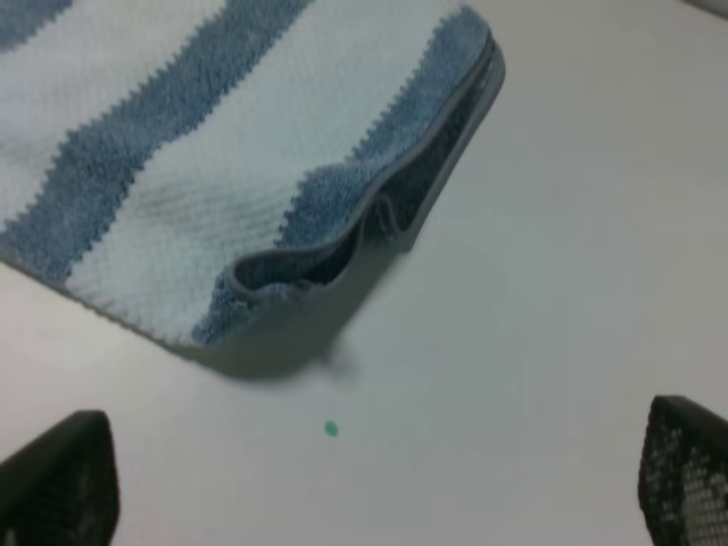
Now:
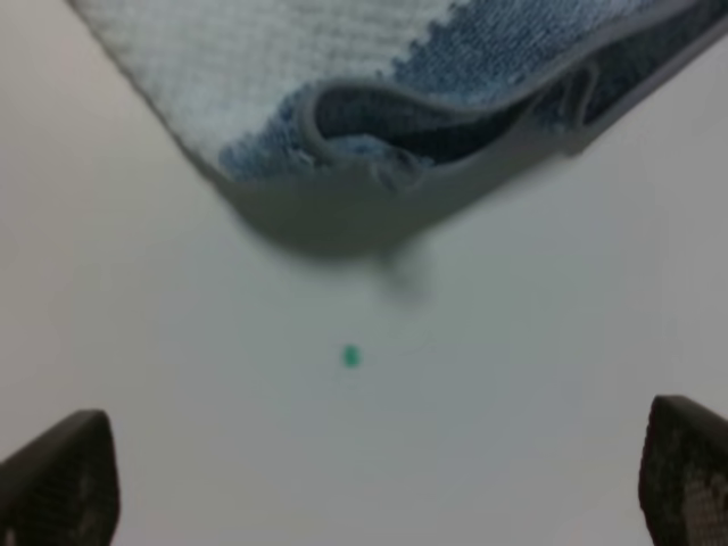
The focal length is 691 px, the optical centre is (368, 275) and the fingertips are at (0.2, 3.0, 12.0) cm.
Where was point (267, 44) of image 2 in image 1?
[196, 266]
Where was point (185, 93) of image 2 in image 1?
[157, 312]
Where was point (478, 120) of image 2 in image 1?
[335, 250]
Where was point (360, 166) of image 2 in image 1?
[275, 296]
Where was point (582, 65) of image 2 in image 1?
[378, 199]
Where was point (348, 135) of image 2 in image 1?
[263, 286]
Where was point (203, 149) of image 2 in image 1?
[180, 338]
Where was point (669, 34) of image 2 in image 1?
[427, 165]
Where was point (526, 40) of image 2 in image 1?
[339, 198]
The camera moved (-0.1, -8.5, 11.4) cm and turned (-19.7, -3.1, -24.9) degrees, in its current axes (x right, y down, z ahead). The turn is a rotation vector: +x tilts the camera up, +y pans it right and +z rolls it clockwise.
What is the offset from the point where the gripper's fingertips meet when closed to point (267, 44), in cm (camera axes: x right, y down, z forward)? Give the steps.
Match in image 1: (196, 266)
Lens distortion: small
Without the rotation = (196, 266) rotated by (19.7, 3.1, 24.9) degrees = (297, -45)
Shift in y = -45 - 44 = -89 px
Pixels from centre = -45 - 275 = -320 px
Depth = (focal length * move down - pixels from centre * move ahead) / shift = (691 * (-8.5) - (-320) * 11.4) / (-89) = (-5873.5 - (-3648)) / (-89) = -2225.5 / (-89) = 25.0 cm
Right of the camera = (x - centre x) * depth / focal length = (267 - 368) * 25.0 / 691 = -3.7 cm
Down from the camera = (y - centre y) * depth / focal length = (44 - 275) * 25.0 / 691 = -8.4 cm
Offset = (right, down, depth) - fingertips = (-3.7, -8.4, 25.0) - (0.2, 3.0, 12.0) = (-3.9, -11.4, 13.0) cm
Would the fingertips close on that exact spot? no
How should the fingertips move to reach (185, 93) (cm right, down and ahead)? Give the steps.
Match in image 1: (157, 312)
Lens distortion: small
Without the rotation = (157, 312) rotated by (19.7, 3.1, 24.9) degrees = (242, -14)
Shift in y = -14 - 93 = -107 px
Pixels from centre = -14 - 275 = -289 px
Depth = (focal length * move down - pixels from centre * move ahead) / shift = (691 * (-8.5) - (-289) * 11.4) / (-107) = (-5873.5 - (-3294.6)) / (-107) = -2578.9 / (-107) = 24.1 cm
Right of the camera = (x - centre x) * depth / focal length = (185 - 368) * 24.1 / 691 = -6.4 cm
Down from the camera = (y - centre y) * depth / focal length = (93 - 275) * 24.1 / 691 = -6.3 cm
Offset = (right, down, depth) - fingertips = (-6.4, -6.3, 24.1) - (0.2, 3.0, 12.0) = (-6.6, -9.3, 12.1) cm
Would the fingertips close on that exact spot? no
